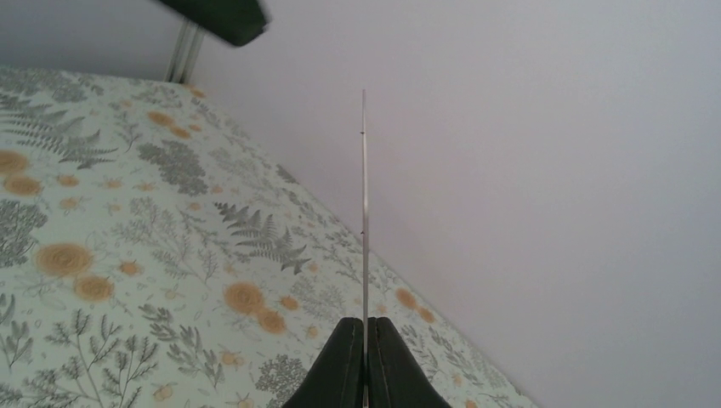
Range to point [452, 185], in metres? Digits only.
0.540
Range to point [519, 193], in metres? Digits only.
0.497
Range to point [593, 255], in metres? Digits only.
0.471
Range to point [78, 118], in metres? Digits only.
0.492
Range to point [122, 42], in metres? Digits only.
0.626
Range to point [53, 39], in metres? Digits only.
0.552
